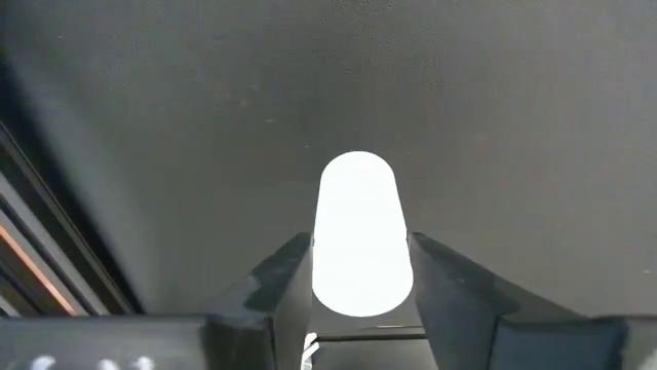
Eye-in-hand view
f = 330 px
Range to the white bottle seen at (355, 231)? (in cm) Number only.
10.4
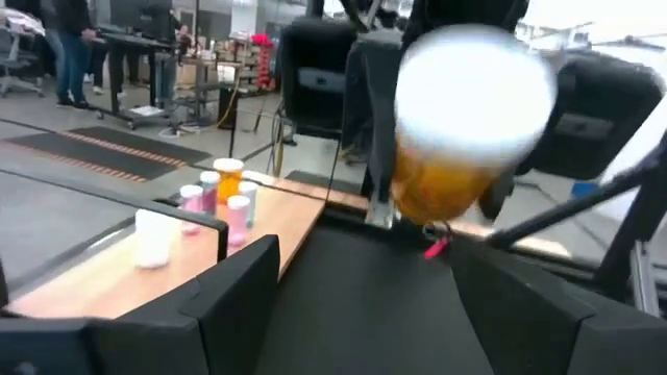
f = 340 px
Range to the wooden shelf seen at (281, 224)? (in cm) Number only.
52.2
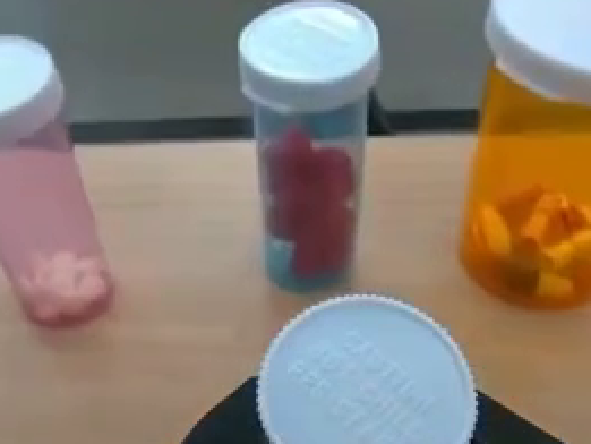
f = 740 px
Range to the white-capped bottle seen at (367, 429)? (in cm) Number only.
8.4
